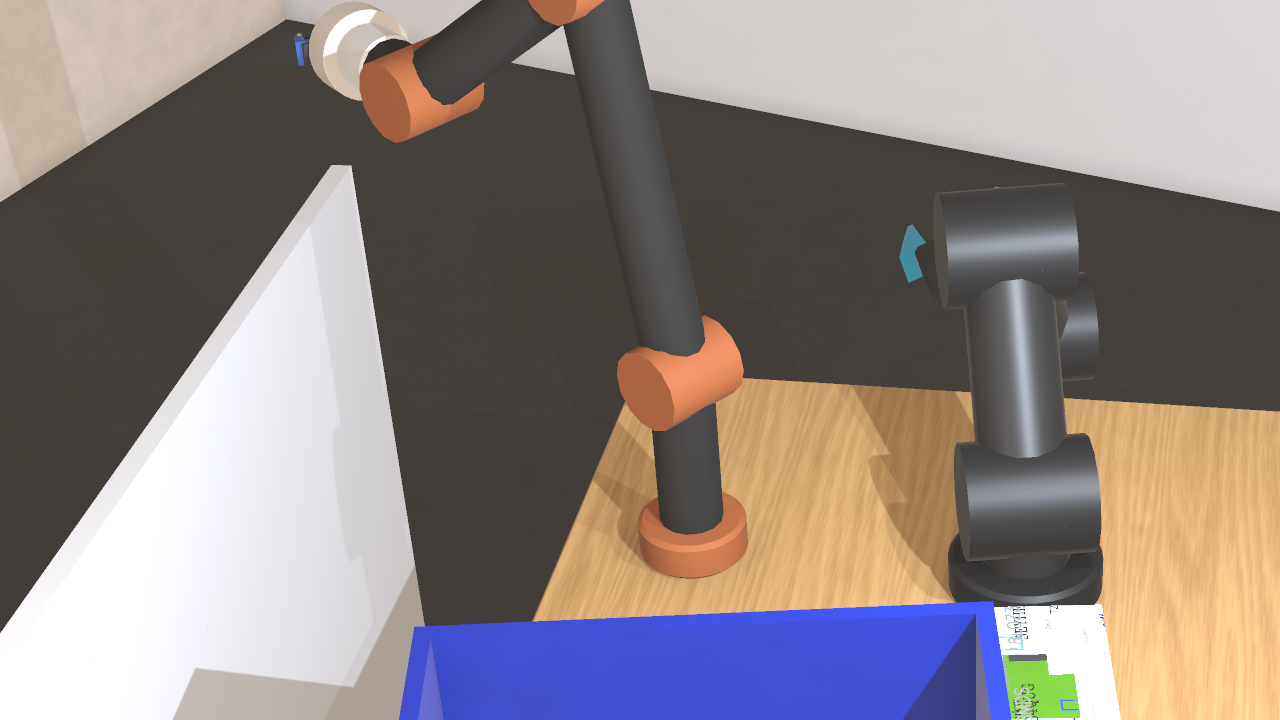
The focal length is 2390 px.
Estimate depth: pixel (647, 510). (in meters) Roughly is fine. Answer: 2.1m
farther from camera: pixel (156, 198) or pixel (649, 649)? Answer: pixel (156, 198)
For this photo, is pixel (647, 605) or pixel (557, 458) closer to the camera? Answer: pixel (647, 605)
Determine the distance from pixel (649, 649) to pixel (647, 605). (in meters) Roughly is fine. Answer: 0.4m
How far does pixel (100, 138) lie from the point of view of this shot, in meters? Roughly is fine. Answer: 4.6m
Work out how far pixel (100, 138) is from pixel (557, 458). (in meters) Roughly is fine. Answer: 1.5m
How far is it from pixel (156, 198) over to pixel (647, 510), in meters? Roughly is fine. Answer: 2.5m
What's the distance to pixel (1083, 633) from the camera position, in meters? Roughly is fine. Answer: 1.9m
